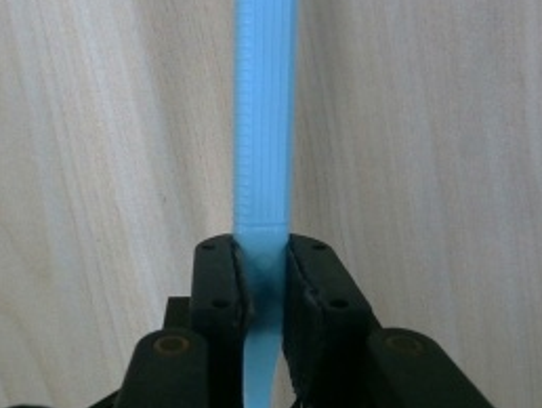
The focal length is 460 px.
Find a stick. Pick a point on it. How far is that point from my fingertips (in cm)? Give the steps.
Where the fingertips would meet: at (261, 270), depth ≈ 11.4 cm
Stick: at (261, 177), depth ≈ 8.5 cm
Forward = object depth - fingertip depth = 8.5 - 11.4 = -2.9 cm
Right of the fingertips ≈ -0.2 cm
Down from the fingertips ≈ -1.9 cm
Total distance = sqrt(forward^2 + right^2 + down^2) = sqrt((-2.9)^2 + (-0.2)^2 + (-1.9)^2) = 3.5 cm
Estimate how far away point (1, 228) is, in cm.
15.5
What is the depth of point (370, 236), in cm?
15.1
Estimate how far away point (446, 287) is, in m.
0.153
